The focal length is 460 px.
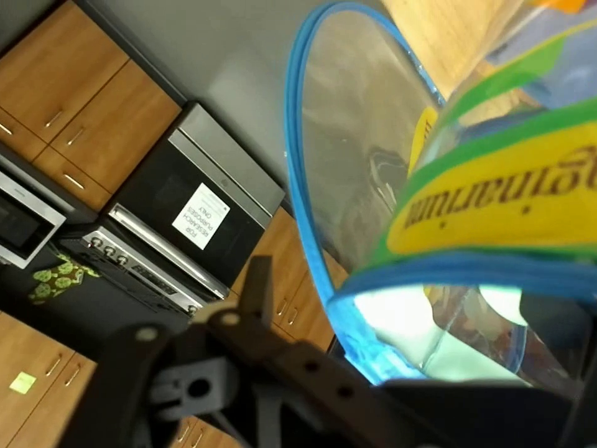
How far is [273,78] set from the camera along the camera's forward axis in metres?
2.067

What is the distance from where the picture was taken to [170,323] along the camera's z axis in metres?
2.782

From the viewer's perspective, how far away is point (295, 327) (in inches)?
110.64

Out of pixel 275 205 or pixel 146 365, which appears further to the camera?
pixel 275 205

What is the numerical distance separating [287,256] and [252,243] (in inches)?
10.40

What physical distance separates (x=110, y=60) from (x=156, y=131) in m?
0.390

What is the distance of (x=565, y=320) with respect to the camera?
130mm

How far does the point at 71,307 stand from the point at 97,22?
1486 mm

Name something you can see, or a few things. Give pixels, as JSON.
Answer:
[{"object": "clear lid", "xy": [347, 93]}]

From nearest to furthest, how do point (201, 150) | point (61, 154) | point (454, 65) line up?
point (454, 65) → point (61, 154) → point (201, 150)

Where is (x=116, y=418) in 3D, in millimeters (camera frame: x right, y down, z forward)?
(-32, 34, 82)

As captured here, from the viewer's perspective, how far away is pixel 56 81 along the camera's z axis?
2.096m

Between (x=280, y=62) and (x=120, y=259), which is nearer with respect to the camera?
(x=280, y=62)

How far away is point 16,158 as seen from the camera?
6.566 ft

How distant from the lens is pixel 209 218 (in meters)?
2.493

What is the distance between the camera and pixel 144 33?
7.297 ft

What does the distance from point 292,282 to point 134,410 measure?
108.32 inches

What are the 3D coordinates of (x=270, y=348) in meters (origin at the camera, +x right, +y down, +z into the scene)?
(-0.006, 0.027, 0.099)
